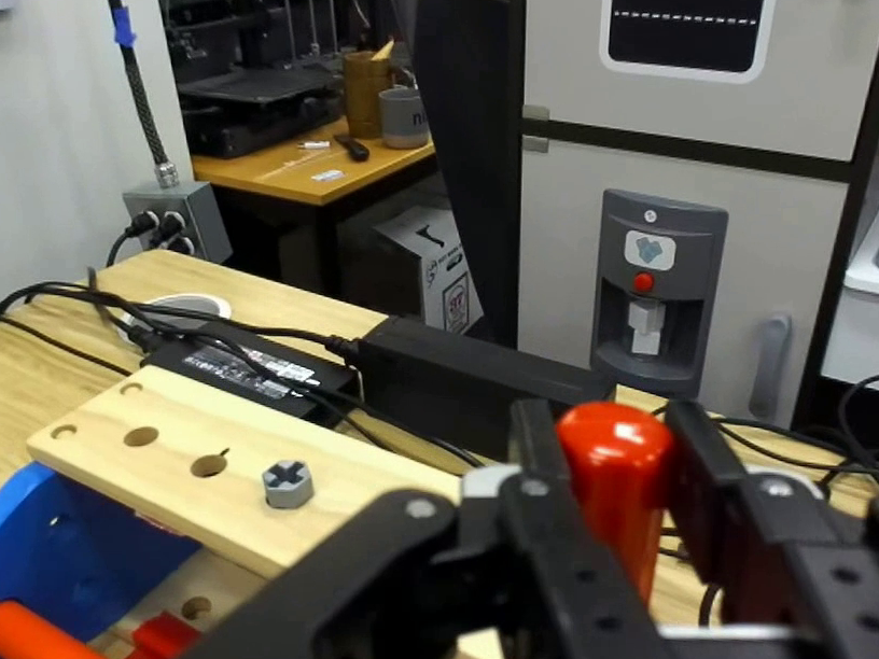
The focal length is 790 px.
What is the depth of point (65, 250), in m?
1.15
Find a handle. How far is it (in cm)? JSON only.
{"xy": [775, 331], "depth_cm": 64.5}
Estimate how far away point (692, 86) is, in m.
0.61
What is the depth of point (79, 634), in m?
0.37
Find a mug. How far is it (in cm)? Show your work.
Position in the image: (401, 99)
Opposite edges: (401, 88), (407, 147)
Span in pixels = sqrt((407 - 401)^2 + (147 - 88)^2) = 59 px
Actual span: about 9.8 cm
Depth = focal length * actual span / span in pixels = 790 * 9.8 / 59 = 131.2 cm
